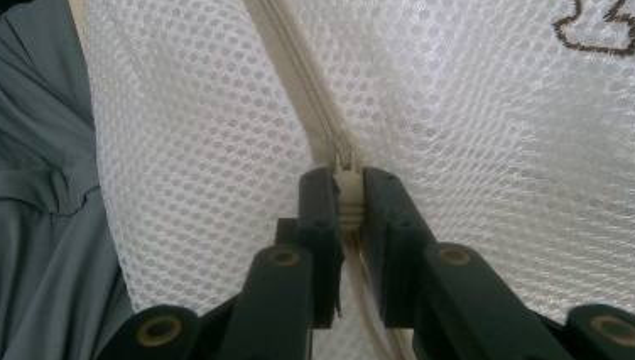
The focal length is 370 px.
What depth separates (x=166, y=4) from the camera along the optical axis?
0.325ft

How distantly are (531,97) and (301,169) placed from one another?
0.083 meters

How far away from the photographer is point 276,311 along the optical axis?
55mm

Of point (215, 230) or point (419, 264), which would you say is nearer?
point (419, 264)

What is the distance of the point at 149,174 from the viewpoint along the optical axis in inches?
4.90

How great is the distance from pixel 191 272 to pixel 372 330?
59 mm

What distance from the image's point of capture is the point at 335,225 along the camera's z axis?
0.073 metres

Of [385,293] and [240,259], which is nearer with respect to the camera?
[385,293]

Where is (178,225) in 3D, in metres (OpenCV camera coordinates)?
(-0.047, 0.015, 0.123)

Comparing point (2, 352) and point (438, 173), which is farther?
point (2, 352)

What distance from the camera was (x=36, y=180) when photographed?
0.215 m

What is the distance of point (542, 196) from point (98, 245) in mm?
224

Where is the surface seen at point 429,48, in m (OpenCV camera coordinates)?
(0.037, -0.044, 0.121)

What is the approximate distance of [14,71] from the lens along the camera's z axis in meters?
0.234

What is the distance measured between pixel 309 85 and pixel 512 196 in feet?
0.271

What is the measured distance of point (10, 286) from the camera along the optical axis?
0.197 metres

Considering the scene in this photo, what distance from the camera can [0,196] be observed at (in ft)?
0.645

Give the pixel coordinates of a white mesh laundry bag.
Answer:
(461, 122)
